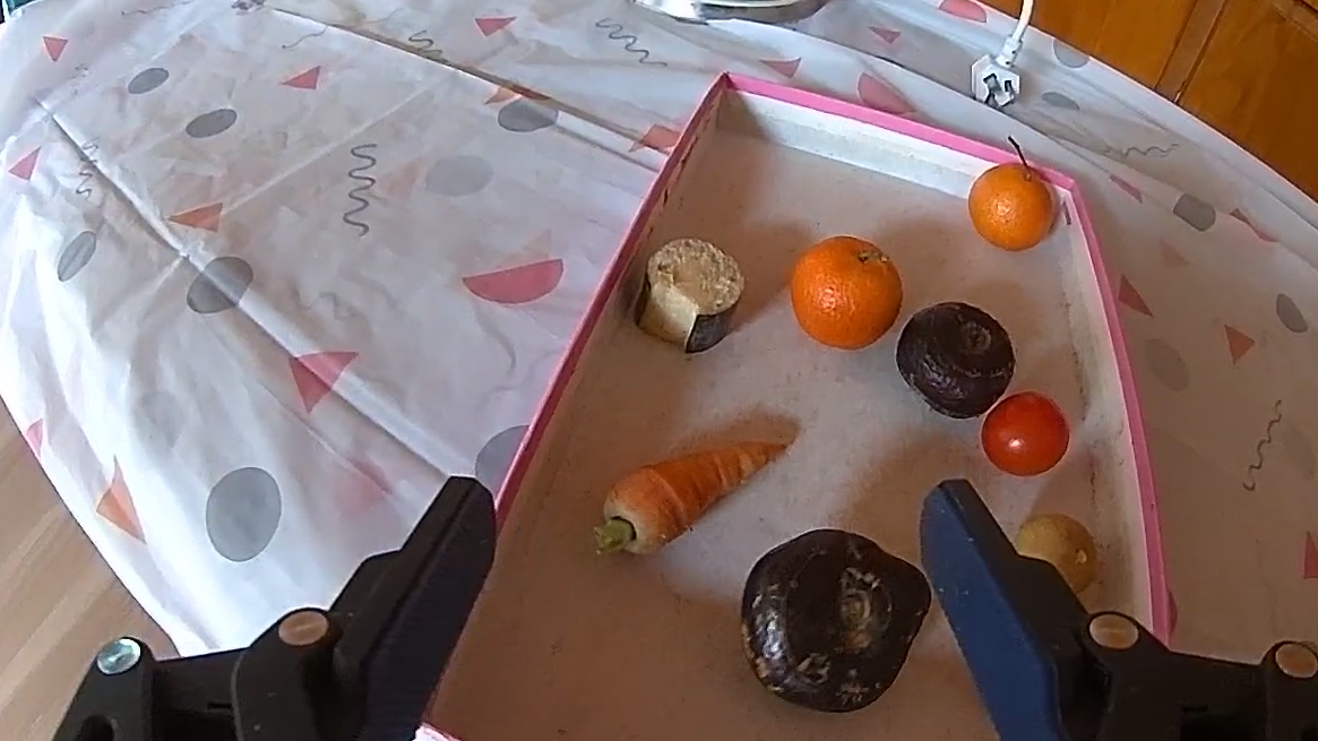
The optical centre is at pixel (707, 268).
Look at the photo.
Could you estimate the x, y, z coordinates of the carrot relative to the camera? I'd like them in cm, and the axes are x right, y down, z forward. -> (-1.4, 5.3, 17.6)
